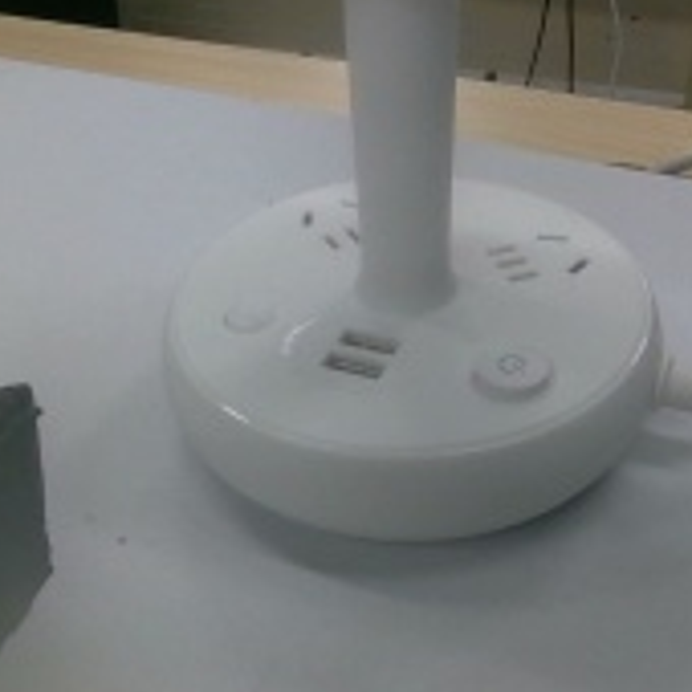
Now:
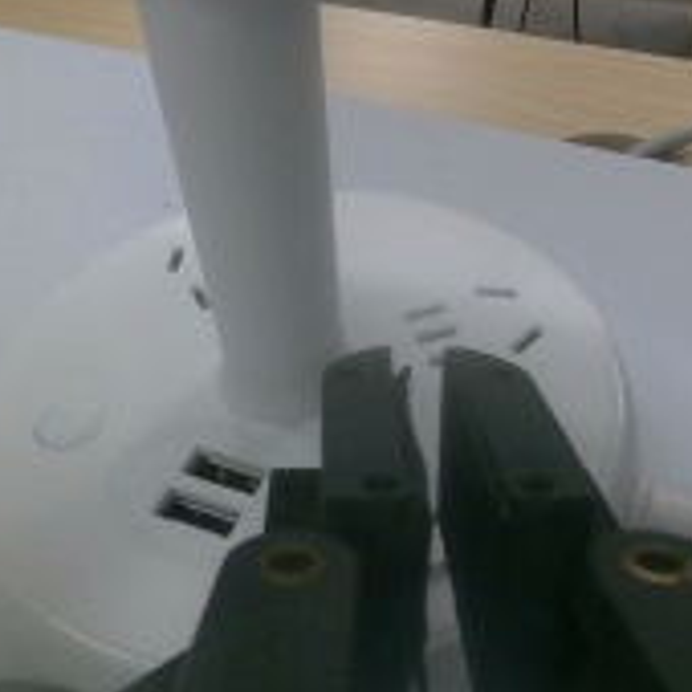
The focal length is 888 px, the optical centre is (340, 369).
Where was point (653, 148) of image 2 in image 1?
[662, 168]
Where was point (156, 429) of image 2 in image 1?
[314, 319]
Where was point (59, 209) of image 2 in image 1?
[182, 205]
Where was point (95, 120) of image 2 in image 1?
[202, 142]
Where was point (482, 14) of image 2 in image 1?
hidden
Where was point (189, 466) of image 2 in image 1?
[342, 339]
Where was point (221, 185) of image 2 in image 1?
[389, 127]
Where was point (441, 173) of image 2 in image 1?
[490, 181]
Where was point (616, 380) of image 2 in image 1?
[645, 290]
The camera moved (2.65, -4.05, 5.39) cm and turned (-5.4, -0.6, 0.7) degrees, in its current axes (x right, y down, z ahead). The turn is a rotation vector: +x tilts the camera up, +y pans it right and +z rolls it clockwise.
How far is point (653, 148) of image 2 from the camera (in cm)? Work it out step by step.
Same point in image 1: (662, 168)
Lens distortion: small
Corrected for the turn = (662, 168) rotated by (5.4, 0.6, -0.7) degrees = (678, 73)
Shift in y = 73 − 148 = -75 px
Pixels from centre = 73 − 369 = -296 px
Depth = (focal length × move down − pixels from centre × move ahead) / shift = (888 × (-4.05) − (-296) × 5.39) / (-75) = (-3596.4 − (-1595.44)) / (-75) = -2000.96 / (-75) = 26.7 cm
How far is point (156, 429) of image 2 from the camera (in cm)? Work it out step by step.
Same point in image 1: (314, 319)
Lens distortion: small
Corrected for the turn = (314, 319) rotated by (5.4, 0.6, -0.7) degrees = (322, 235)
Shift in y = 235 − 429 = -194 px
Pixels from centre = 235 − 369 = -134 px
Depth = (focal length × move down − pixels from centre × move ahead) / shift = (888 × (-4.05) − (-134) × 5.39) / (-194) = (-3596.4 − (-722.26)) / (-194) = -2874.14 / (-194) = 14.8 cm
